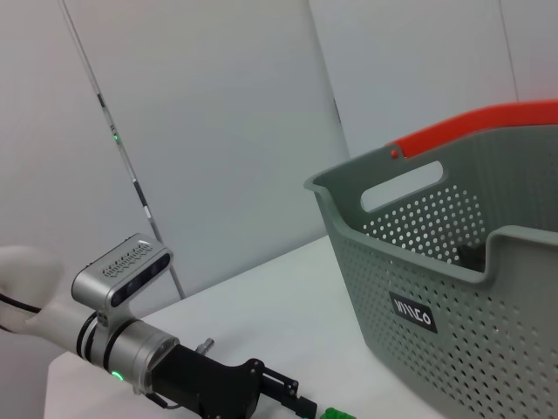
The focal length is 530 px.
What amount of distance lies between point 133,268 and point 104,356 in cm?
9.0

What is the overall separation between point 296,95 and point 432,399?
0.610m

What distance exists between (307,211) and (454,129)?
16.23 inches

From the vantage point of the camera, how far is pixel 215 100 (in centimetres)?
88.2

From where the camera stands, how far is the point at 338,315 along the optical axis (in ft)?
2.200

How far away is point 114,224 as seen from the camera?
0.871 meters

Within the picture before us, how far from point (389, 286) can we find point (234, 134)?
536 mm

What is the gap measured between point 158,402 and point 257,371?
0.162 m

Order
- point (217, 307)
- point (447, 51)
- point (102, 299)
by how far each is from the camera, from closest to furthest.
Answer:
point (102, 299) → point (447, 51) → point (217, 307)

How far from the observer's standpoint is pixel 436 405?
44.5cm

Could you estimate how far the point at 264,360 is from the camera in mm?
627

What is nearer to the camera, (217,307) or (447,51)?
(447,51)

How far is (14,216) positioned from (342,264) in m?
0.560

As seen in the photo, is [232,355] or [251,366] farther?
[232,355]

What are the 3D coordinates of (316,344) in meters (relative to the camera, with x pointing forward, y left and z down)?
(0.623, -0.037, 0.157)

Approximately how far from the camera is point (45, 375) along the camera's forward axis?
87.5cm

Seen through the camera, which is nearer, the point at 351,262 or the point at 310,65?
the point at 351,262

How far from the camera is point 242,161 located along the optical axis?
91.7cm

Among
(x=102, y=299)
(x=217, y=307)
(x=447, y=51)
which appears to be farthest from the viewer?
(x=217, y=307)

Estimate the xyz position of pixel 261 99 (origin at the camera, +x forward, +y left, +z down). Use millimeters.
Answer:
(906, 40, -192)

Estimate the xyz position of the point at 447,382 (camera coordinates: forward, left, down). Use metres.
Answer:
(0.408, -0.125, 0.131)

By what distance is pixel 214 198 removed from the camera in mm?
914

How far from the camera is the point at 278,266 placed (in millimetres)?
895
